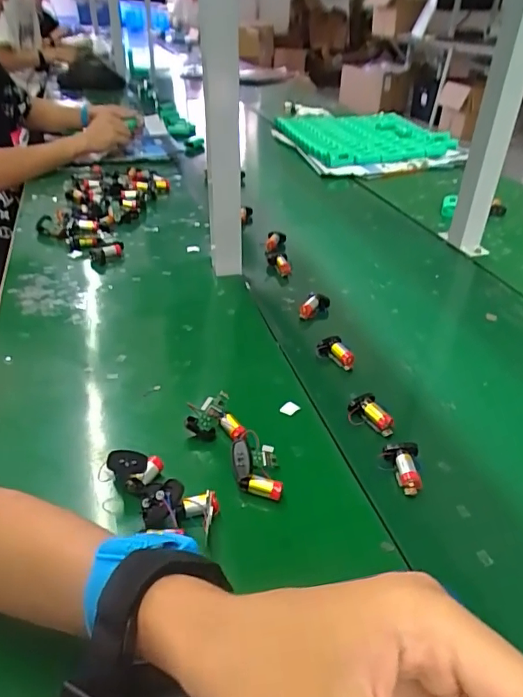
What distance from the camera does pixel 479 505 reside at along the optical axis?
1.493 ft

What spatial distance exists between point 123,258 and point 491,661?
0.768m

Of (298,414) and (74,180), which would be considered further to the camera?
(74,180)

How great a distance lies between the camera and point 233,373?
0.595 meters

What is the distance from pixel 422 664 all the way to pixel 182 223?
87.4cm

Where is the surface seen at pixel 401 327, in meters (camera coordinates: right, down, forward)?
(0.196, -0.029, 0.706)

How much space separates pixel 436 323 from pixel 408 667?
0.621 meters

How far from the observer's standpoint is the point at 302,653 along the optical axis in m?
0.155

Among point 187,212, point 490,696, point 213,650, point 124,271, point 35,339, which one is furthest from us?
point 187,212

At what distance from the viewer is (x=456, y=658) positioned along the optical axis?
13.9 centimetres

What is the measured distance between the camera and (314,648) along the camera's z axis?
15.5cm

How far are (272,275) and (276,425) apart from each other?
0.369 m

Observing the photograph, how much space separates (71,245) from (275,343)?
409 mm

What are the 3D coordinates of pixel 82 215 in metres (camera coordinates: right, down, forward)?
(-0.321, -0.238, 0.905)

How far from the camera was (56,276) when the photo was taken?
2.451 ft

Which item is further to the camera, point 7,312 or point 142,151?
point 142,151

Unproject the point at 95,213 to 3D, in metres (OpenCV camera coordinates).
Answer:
(-0.302, -0.246, 0.921)

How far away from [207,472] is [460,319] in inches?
17.03

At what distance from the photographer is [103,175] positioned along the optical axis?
1.064 metres

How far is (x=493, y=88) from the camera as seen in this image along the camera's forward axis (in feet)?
2.509

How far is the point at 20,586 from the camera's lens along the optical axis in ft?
0.900

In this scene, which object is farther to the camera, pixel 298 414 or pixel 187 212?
pixel 187 212

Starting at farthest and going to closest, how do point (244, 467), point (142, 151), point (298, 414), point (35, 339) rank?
point (142, 151)
point (35, 339)
point (298, 414)
point (244, 467)
